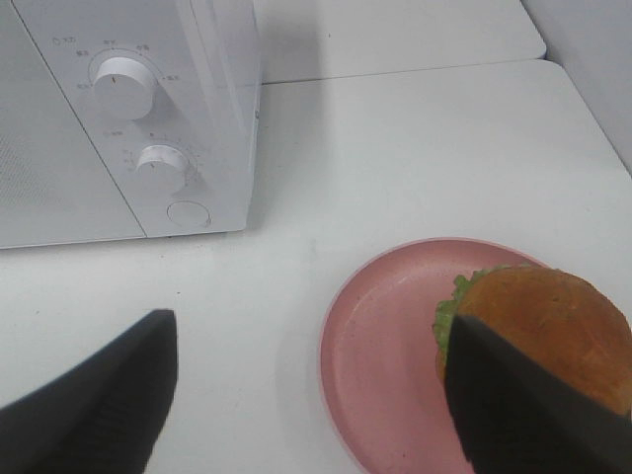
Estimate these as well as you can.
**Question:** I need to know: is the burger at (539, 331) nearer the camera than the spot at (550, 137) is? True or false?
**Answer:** True

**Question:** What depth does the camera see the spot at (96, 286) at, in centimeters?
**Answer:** Roughly 44 centimeters

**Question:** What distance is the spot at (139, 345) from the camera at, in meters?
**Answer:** Roughly 0.10 meters

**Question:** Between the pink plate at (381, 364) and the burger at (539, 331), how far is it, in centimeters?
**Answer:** Roughly 13 centimeters

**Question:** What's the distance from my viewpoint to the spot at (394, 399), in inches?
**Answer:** Roughly 14 inches

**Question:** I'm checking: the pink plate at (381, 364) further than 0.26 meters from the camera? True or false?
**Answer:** True

